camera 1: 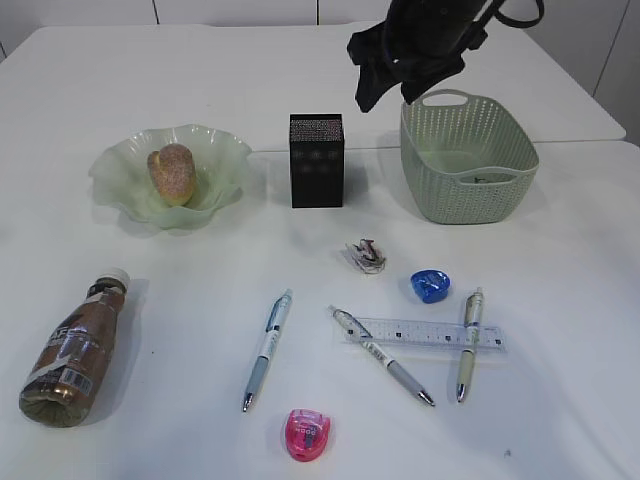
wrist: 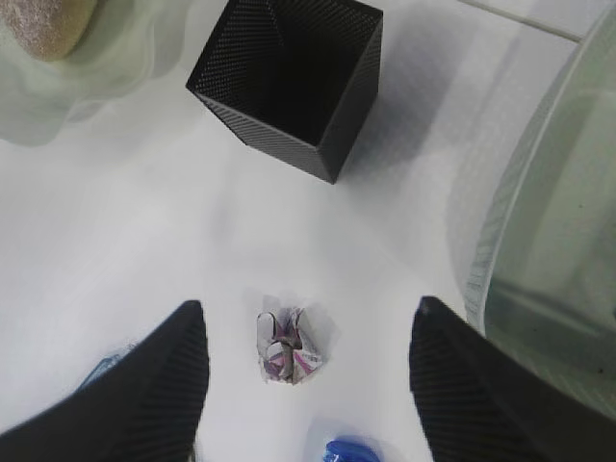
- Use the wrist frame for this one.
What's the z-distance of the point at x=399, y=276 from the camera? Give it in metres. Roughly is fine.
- 0.31 m
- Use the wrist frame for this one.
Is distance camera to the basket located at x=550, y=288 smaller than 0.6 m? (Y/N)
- Y
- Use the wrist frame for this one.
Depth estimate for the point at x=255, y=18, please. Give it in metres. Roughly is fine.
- 0.26 m
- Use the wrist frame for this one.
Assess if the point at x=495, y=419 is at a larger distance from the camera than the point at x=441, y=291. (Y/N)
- N
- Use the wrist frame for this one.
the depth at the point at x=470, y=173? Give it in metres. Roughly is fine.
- 0.31 m
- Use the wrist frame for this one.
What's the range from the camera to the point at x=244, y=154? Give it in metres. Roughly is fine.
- 0.33 m
